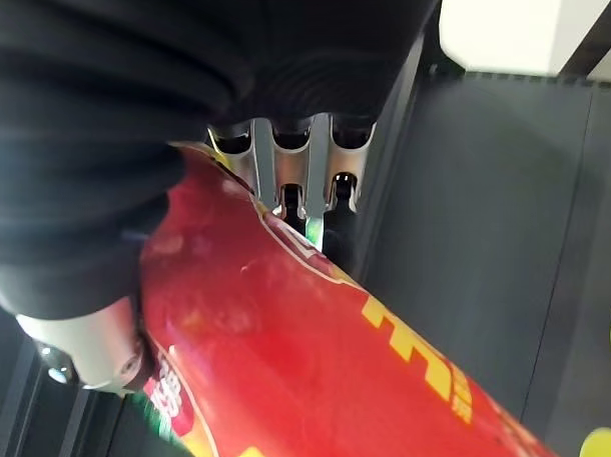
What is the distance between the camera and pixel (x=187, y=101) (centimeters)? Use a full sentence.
Relative to the camera, pixel (x=187, y=101) sits at a depth of 5.7 cm.
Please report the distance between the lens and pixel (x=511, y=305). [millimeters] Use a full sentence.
The distance between the lens and pixel (x=511, y=305) is 485 mm.
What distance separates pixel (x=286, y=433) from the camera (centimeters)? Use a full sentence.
Seen from the camera, pixel (x=286, y=433) lies at a depth of 6.1 cm.
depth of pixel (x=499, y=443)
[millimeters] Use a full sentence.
The depth of pixel (x=499, y=443) is 65 mm.
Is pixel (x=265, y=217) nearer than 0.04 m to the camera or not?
Nope
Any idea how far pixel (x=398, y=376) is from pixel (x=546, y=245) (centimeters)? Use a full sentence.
Going straight from pixel (x=398, y=376) to pixel (x=546, y=245) covers 54.2 cm.
